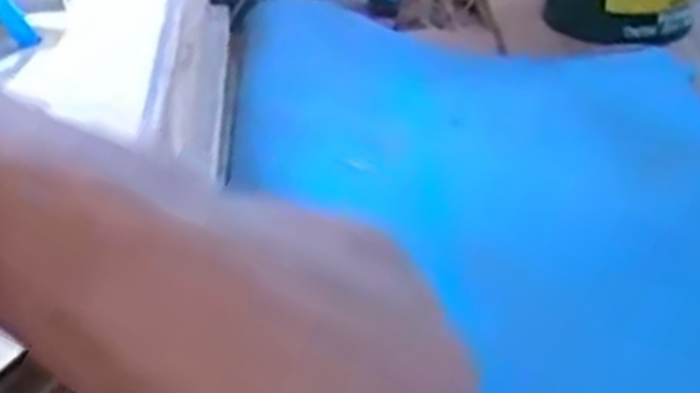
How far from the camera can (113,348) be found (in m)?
0.221

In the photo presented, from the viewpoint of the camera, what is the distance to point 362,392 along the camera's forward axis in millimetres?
237

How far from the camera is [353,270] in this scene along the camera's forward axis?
0.257 meters

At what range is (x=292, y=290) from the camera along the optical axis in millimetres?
240

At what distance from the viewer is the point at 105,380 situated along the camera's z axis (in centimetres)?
22.7

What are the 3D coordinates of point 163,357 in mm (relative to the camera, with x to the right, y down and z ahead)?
(-35, 31, 220)

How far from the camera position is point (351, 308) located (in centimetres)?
24.5

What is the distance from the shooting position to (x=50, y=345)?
0.739 feet

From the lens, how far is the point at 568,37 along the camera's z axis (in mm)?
1920

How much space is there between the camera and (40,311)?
0.221 m
